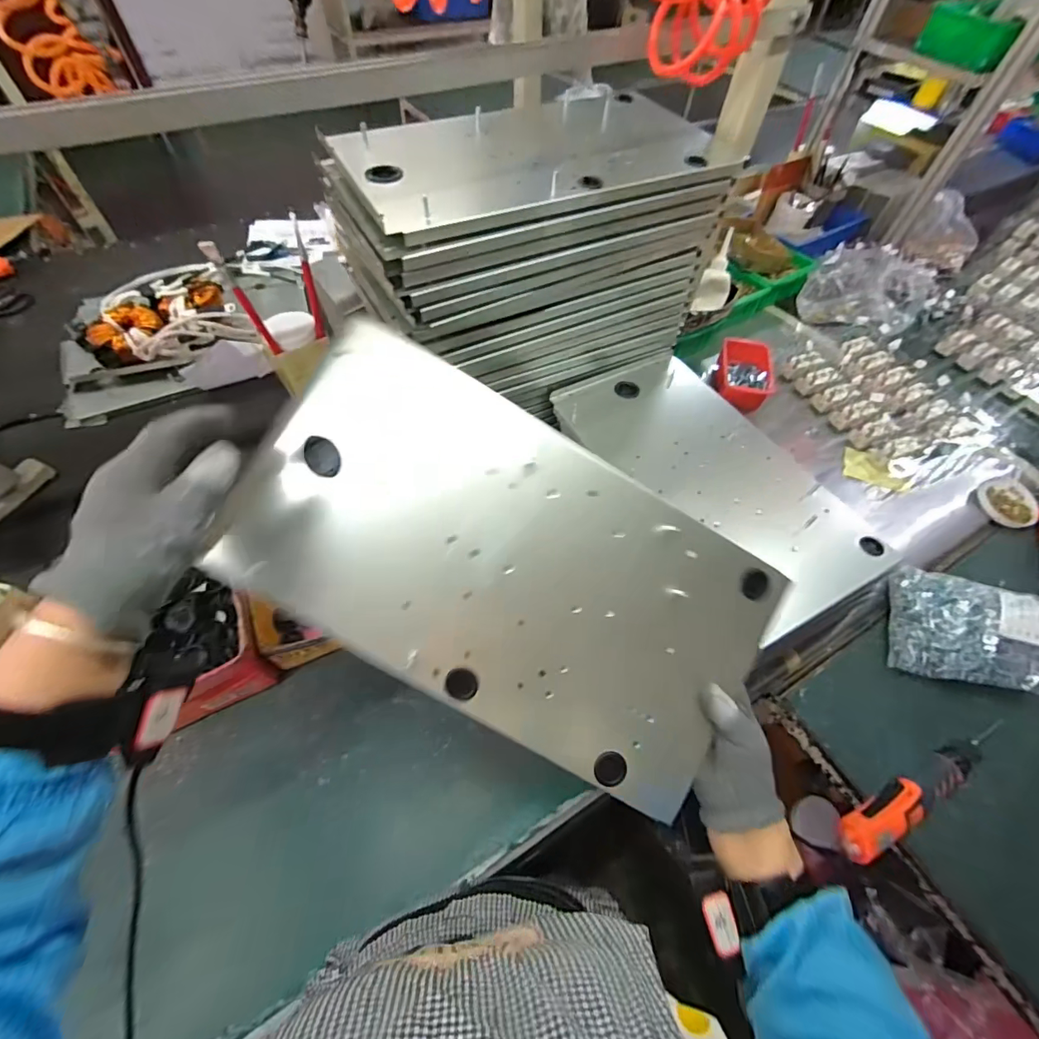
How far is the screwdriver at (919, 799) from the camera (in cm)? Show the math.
Edge pixels: (839, 840), (1000, 725)
True span parallel to the image plane ≈ 24.3 cm
Span in pixels = √((1000 - 839)² + (840 - 725)²) = 198 px
Focal length ≈ 460 px
Depth = focal length × true span / span in pixels = 460 × 24.3 / 198 = 56.5 cm
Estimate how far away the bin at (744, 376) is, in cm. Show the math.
Edge pixels: (744, 338), (744, 414)
True span parallel to the image plane ≈ 16.0 cm
Span in pixels = 414 - 338 = 76 px
Depth = focal length × true span / span in pixels = 460 × 16.0 / 76 = 96.8 cm
